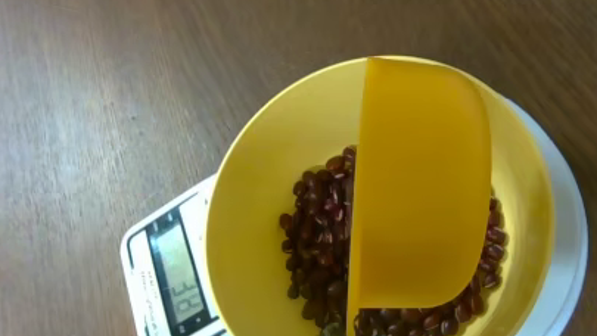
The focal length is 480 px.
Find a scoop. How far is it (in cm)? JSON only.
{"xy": [423, 154], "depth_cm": 10.4}
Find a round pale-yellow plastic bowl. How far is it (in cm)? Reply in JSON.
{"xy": [301, 128], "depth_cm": 19.9}
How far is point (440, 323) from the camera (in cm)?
17.7
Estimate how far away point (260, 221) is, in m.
0.198
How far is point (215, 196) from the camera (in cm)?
17.8
